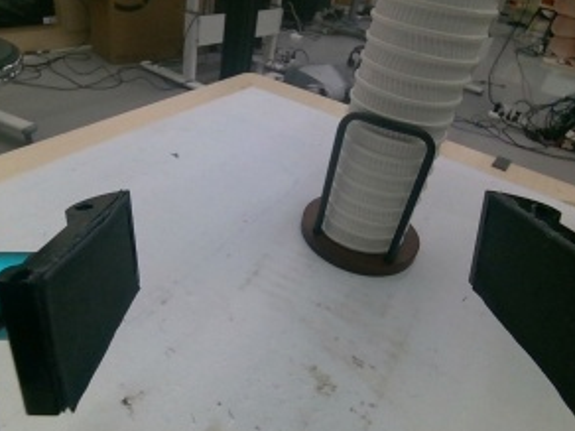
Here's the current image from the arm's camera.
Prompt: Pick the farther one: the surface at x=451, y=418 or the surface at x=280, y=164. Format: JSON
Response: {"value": "surface at x=280, y=164"}

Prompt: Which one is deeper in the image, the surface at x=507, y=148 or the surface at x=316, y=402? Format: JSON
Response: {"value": "surface at x=507, y=148"}

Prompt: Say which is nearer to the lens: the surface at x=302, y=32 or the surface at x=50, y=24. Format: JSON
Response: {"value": "surface at x=50, y=24"}

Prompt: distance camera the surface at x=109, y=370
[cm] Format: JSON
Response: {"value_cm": 24.8}

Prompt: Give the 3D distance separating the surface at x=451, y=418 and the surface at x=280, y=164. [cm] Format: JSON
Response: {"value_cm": 30.7}

